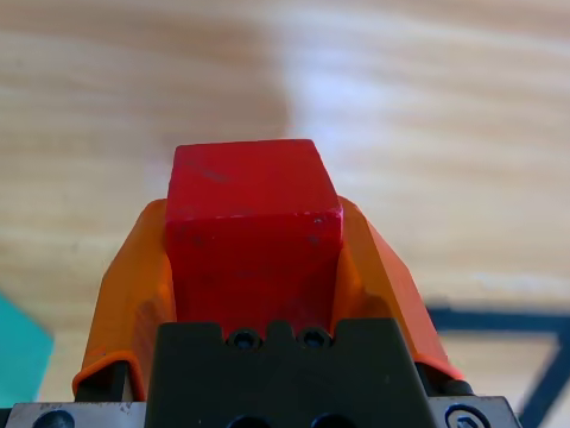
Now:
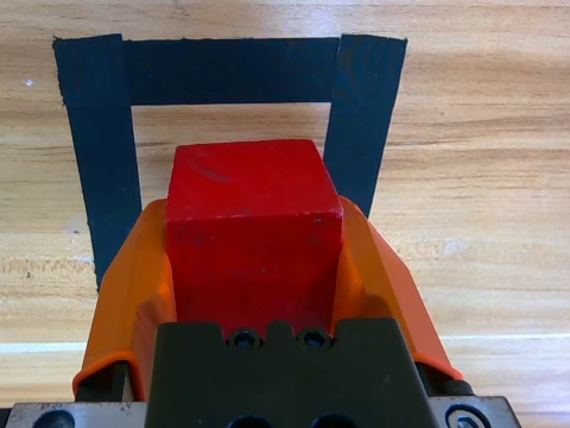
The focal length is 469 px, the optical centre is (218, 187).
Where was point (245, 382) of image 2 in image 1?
on the gripper
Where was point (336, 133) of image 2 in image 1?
[557, 358]
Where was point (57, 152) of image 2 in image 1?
hidden
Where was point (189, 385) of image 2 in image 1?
on the gripper
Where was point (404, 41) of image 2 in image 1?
out of view
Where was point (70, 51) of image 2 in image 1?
hidden
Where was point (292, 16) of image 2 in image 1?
[555, 300]
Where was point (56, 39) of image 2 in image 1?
hidden
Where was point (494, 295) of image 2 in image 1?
out of view
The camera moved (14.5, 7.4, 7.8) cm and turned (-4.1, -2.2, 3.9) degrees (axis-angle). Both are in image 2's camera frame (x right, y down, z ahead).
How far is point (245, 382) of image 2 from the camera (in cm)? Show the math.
Same point in image 1: it moves with the camera, so can't triangulate
Estimated depth ~ 7.0 cm
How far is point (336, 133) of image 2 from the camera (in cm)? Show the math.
Same point in image 1: (557, 358)
Lens distortion: small
Without the rotation = (557, 358) rotated by (4.1, 2.2, -3.9) degrees = (587, 301)
Disparity in x = 587 - 336 = 251 px
Pixels from centre = 587 - 218 = 369 px
Depth = (focal length * move right - pixels from centre * move ahead) / disparity = (469 * 14.5 - 369 * 7.8) / 251 = (6800.5 - 2878.2) / 251 = 3922.3 / 251 = 15.6 cm
